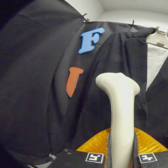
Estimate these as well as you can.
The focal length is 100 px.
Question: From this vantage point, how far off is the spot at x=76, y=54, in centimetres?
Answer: 97.5 centimetres

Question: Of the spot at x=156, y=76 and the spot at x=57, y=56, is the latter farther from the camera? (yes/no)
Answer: yes

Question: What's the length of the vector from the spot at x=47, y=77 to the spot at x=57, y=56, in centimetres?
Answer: 24.0 centimetres

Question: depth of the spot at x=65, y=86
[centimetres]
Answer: 94.3 centimetres

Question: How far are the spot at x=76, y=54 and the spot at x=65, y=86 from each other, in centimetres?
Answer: 38.5 centimetres

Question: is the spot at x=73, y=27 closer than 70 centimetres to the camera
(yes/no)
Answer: no

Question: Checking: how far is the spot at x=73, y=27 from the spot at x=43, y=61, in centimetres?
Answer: 56.6 centimetres

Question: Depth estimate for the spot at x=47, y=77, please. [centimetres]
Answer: 88.8 centimetres

